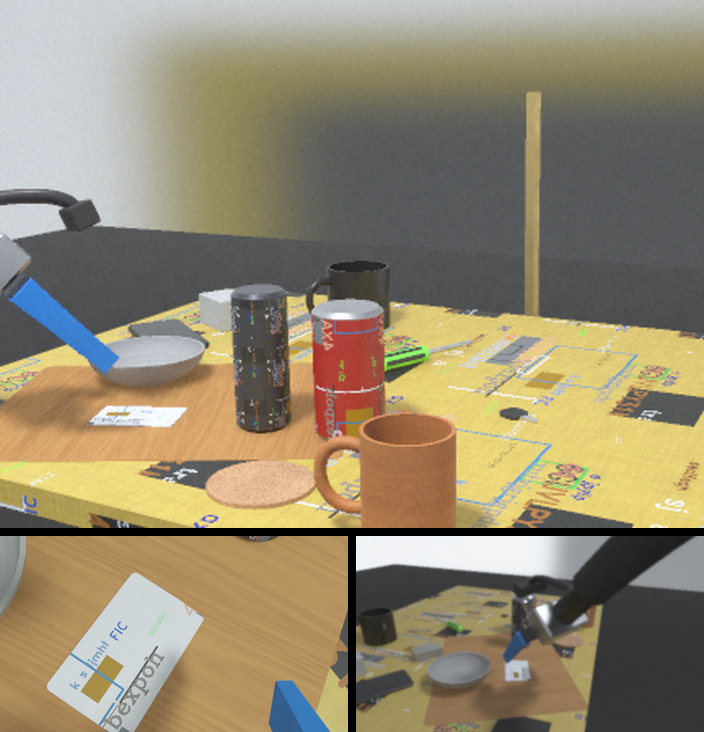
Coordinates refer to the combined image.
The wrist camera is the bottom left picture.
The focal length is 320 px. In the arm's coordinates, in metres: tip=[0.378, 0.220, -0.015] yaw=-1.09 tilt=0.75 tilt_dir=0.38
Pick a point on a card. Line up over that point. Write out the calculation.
Card: at (126, 655)
Going straight down, the gripper lands at: (129, 709)
Gap right in the image: about -0.002 m
Gap up in the image: about 0.030 m
Image right, in the arm's axes = (cos(yaw), sin(yaw)) = (cos(-1.09), sin(-1.09)) = (0.462, -0.887)
Image up, in the arm's axes = (-sin(yaw), cos(yaw)) = (0.887, 0.462)
Move = gap right * image right + gap up * image up = -0.002 * (0.462, -0.887) + 0.030 * (0.887, 0.462) = (0.026, 0.016) m
New position = tip + move = (0.378, 0.220) + (0.026, 0.016) = (0.404, 0.236) m
Distance to move = sqrt(0.026^2 + 0.016^2) = 0.031 m
Lined up already (within 0.02 m)? 0.031 >= 0.02, so no
